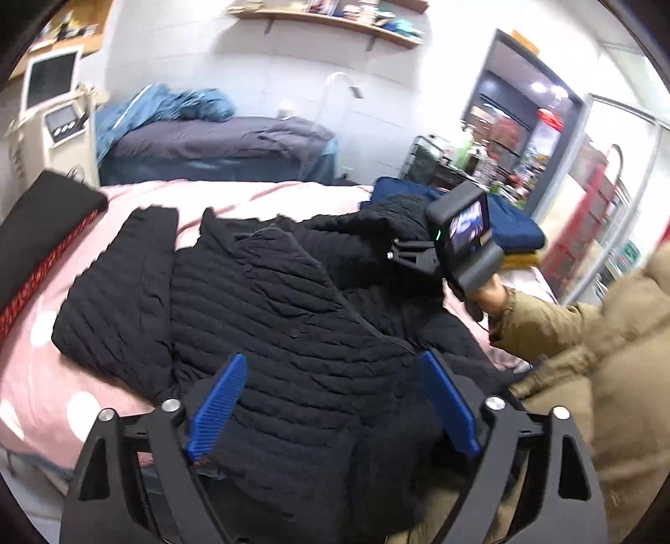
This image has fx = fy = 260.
Input: How far is the point at column 240, row 131 from where the picture was taken (m)?
Output: 0.973 m
Input: For the point at column 151, row 169 and the point at column 464, row 283, how much farther from the camera is the first (m)?
Output: 0.663 m
Input: So how far away from us is the point at column 324, row 149 in this picture (m)?
Output: 1.032 m
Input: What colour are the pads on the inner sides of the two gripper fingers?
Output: Blue
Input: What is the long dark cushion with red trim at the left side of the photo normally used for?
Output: It is normally used for resting or supporting the head or body.
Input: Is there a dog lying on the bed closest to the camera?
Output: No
Input: Guess how far the pink bed @ column 235, row 193 is from the lens. Measure in m.
Output: 0.591 m
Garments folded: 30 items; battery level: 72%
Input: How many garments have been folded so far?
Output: 30 items
